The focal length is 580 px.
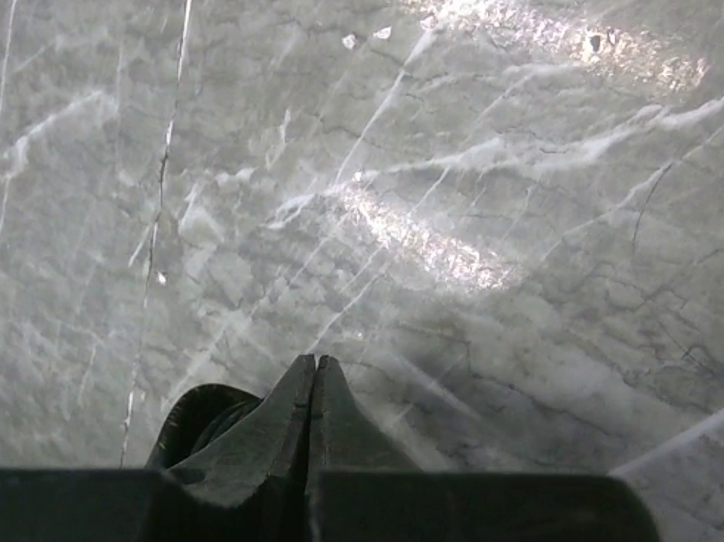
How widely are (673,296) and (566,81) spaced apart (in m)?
0.05

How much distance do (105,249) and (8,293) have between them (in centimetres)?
11.9

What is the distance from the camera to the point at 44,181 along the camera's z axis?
27.2cm

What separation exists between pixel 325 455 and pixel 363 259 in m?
0.09

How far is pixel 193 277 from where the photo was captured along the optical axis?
0.21 meters

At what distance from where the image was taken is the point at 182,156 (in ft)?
0.68

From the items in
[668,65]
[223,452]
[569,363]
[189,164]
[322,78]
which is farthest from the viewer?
[189,164]

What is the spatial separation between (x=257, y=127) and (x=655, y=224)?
117 mm

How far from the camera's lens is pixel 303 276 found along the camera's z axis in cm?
18.1

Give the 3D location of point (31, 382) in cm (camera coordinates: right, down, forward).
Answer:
(-19.2, 6.5, 32.4)

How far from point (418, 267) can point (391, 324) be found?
0.02 metres

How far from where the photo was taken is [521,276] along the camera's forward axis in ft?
0.46

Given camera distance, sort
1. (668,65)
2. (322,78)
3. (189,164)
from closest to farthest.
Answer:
(668,65)
(322,78)
(189,164)

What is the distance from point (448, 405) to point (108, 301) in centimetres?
17.1

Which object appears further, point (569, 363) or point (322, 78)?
point (322, 78)

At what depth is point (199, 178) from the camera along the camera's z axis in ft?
0.67

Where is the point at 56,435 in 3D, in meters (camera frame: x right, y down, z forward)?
(-0.174, 0.094, 0.317)

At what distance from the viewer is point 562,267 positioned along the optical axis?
0.437ft

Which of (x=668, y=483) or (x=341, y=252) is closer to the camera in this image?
(x=668, y=483)

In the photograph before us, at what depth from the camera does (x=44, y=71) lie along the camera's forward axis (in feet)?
0.83

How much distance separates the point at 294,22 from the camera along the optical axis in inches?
6.57

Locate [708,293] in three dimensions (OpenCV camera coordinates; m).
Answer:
(0.069, 0.005, 0.117)

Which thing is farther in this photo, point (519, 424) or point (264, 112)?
point (264, 112)
